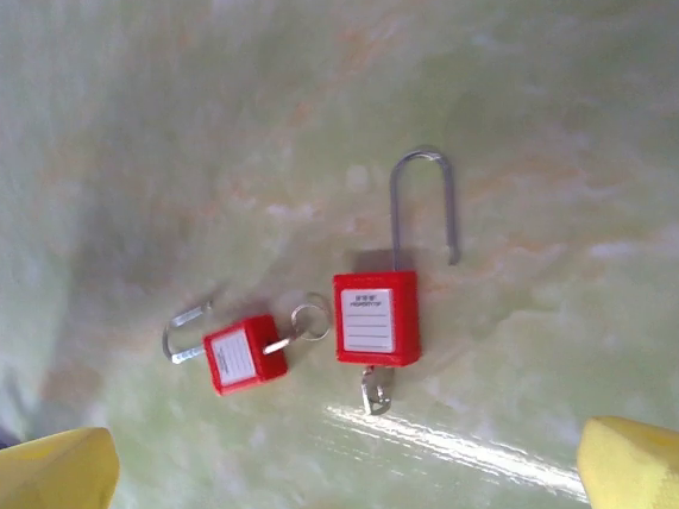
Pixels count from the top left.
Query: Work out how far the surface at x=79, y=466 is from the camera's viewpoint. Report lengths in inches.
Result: 3.2 inches.
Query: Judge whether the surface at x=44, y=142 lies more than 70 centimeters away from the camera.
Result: No.
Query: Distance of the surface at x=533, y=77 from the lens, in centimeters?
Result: 20.4 centimeters.
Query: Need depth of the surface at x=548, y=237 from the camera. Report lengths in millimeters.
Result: 201 millimeters.
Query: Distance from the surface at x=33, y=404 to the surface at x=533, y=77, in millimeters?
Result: 518 millimeters.
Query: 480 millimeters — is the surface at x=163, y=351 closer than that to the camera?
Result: Yes.
